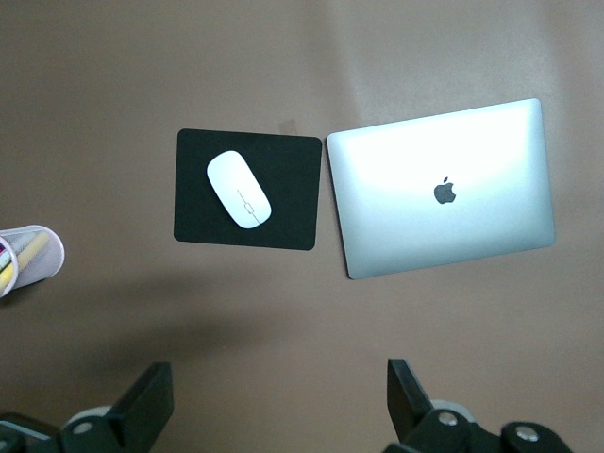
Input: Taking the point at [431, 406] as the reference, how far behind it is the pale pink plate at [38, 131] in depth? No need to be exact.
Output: I'd need a view that shows the pale pink plate, and this one doesn't.
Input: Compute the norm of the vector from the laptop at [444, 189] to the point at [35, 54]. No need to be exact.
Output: The actual distance between the laptop at [444, 189] and the point at [35, 54] is close to 61 cm.
